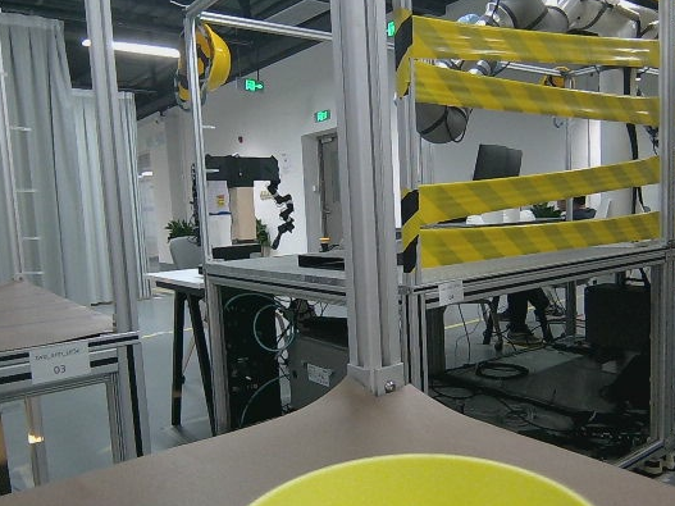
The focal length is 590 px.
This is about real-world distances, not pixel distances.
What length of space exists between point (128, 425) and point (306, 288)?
794mm

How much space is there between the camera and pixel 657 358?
2.02 m

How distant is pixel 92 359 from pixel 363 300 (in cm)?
64.1

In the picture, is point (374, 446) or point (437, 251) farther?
point (437, 251)

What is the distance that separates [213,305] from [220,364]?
0.796 feet

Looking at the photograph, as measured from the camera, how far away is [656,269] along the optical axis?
6.568 feet

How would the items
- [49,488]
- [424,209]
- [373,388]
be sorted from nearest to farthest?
[49,488] < [373,388] < [424,209]

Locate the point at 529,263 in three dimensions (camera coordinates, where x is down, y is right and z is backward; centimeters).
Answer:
(2.8, 52.6, -160.7)

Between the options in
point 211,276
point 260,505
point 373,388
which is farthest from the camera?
point 211,276

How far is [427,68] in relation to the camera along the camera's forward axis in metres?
1.38

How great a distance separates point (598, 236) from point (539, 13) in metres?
0.69

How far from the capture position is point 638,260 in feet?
6.08

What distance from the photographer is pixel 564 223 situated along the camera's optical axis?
1704 mm

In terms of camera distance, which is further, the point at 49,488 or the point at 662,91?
the point at 662,91

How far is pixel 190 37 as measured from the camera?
89.14 inches

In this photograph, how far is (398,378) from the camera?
47.8cm

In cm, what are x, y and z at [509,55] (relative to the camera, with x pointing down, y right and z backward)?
(-50.6, 44.1, -152.9)

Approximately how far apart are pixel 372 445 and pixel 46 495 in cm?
19.6

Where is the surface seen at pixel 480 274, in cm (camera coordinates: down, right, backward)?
(5.4, 35.5, -145.6)

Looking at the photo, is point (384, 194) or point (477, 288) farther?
point (477, 288)

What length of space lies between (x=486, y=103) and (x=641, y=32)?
97.7 cm

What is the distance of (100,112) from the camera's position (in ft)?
3.16

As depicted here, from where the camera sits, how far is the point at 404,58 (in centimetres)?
134.0
